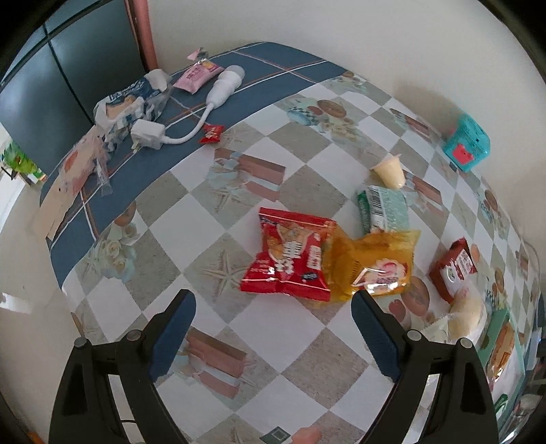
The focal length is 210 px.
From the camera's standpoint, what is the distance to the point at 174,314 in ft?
0.263

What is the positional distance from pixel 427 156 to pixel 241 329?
0.382m

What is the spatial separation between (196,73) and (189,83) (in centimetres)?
2.7

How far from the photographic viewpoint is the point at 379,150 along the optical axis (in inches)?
10.27

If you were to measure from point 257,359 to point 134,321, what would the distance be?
0.425 feet

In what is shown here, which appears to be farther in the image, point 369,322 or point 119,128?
point 119,128

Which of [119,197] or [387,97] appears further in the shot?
[387,97]

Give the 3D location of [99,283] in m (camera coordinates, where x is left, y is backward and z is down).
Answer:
(0.199, -0.176, 0.056)

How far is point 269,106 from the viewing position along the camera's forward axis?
28.1cm

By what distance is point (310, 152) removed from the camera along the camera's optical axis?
0.249 m

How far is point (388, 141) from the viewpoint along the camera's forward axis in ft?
0.889

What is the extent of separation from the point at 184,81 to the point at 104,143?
173mm

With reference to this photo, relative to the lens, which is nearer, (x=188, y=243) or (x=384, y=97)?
(x=188, y=243)

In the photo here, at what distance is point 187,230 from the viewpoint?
20.5 cm

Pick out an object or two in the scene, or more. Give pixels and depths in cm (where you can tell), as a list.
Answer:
- green packet (384, 208): 19.5 cm
- red snack bag (290, 258): 15.8 cm
- cream jelly cup (389, 169): 21.1 cm
- yellow bag (375, 263): 15.3 cm
- dark red packet (454, 270)
- teal tin (468, 143)

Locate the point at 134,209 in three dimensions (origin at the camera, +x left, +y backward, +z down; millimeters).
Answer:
(164, -210, -30)

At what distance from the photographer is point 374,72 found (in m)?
0.324

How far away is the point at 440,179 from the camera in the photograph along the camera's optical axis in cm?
25.4
